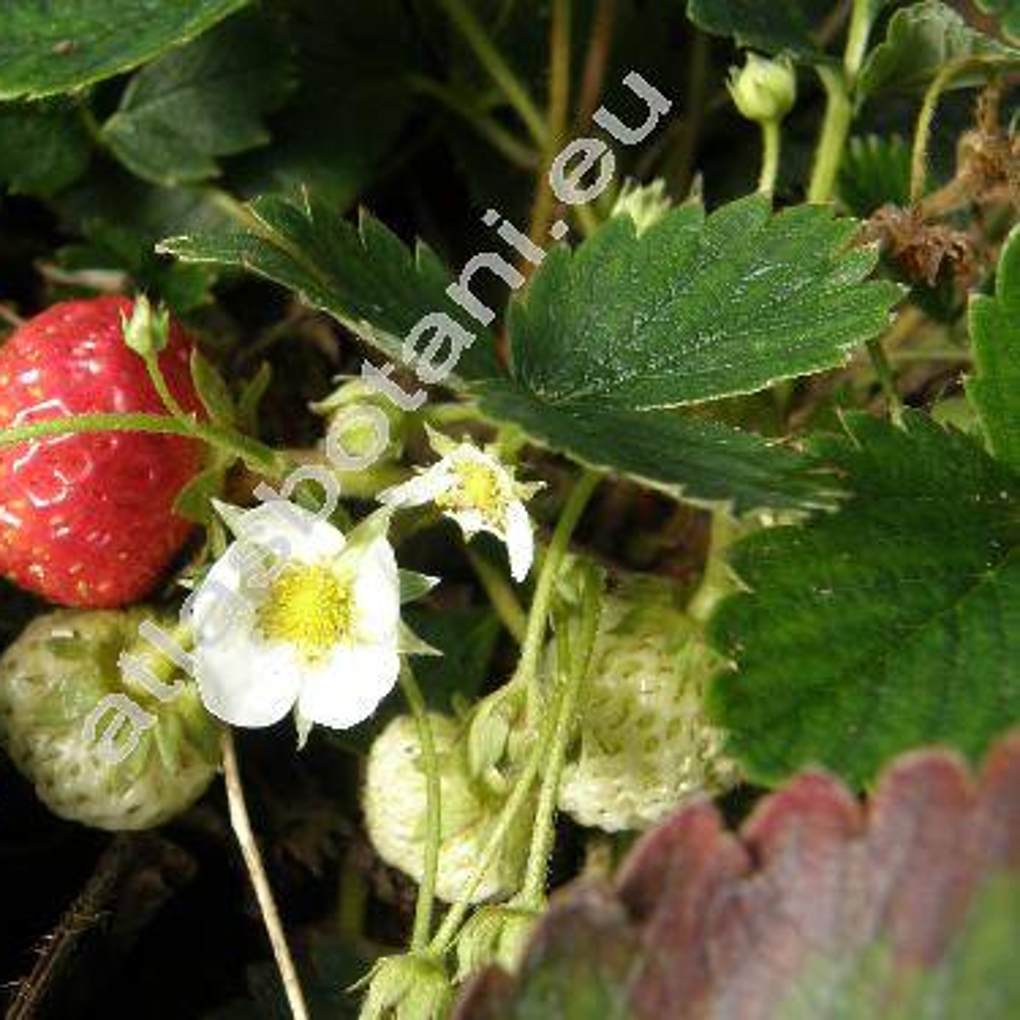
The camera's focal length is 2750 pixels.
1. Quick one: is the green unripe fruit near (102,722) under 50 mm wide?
Yep.
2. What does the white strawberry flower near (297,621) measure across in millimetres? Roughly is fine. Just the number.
19
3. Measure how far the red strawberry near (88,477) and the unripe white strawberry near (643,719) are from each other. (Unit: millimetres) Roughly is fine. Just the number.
58
